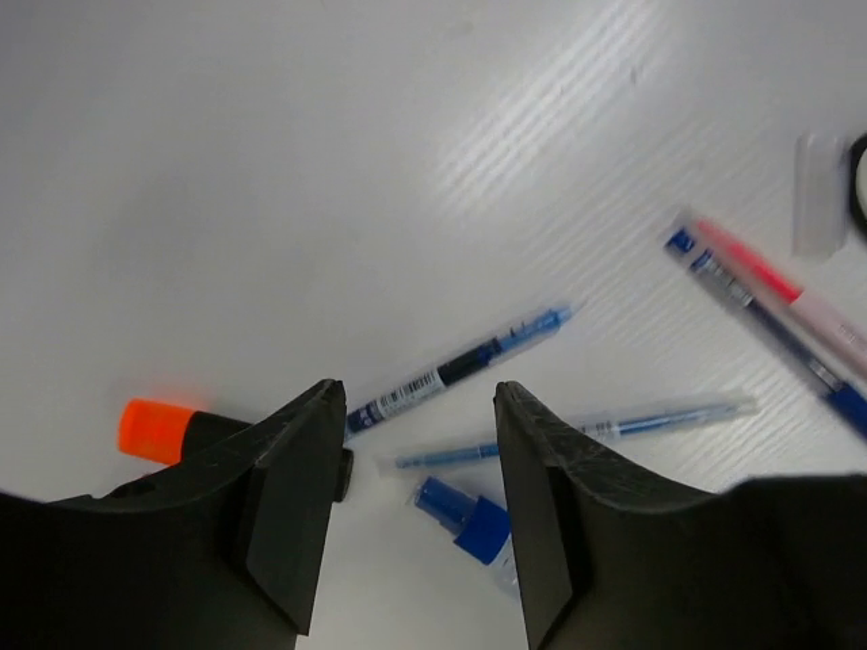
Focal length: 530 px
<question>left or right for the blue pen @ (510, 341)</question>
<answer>Right.</answer>
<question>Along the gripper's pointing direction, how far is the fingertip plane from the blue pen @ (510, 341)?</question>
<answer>2.0 inches.</answer>
